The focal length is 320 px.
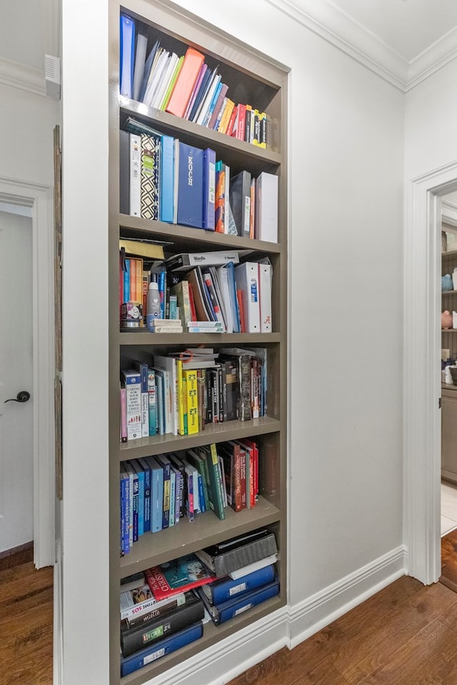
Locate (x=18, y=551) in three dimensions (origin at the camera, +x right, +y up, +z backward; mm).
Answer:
(-1243, -1243, -1918)

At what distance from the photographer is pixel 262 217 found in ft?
4.25

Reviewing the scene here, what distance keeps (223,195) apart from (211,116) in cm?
30

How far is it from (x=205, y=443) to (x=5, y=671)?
3.78 feet

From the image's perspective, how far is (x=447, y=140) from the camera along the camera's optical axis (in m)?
1.55

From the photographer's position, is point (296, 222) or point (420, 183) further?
point (420, 183)

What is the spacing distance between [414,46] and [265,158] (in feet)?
3.45

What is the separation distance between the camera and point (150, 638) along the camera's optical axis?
3.59 feet

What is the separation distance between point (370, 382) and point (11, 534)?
87.4 inches

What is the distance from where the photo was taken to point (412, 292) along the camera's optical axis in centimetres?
170

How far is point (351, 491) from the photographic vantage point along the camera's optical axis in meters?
1.53

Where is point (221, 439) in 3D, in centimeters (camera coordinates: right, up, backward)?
(-3, -36, -120)

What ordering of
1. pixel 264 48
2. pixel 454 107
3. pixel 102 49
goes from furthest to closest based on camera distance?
pixel 454 107
pixel 264 48
pixel 102 49

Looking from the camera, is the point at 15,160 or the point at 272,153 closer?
the point at 272,153

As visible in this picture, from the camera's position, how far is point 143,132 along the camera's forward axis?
1088mm

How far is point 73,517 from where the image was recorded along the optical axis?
3.08 feet

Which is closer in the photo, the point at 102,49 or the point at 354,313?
the point at 102,49

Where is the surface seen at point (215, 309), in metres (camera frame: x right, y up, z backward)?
(-0.05, 0.13, -1.25)

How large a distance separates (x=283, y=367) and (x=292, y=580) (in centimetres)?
89

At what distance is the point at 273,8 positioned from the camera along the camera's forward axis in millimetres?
1261

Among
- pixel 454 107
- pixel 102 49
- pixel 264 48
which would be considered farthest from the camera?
pixel 454 107

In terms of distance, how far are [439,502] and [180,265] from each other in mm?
1805

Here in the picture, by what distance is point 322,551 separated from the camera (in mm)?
1433
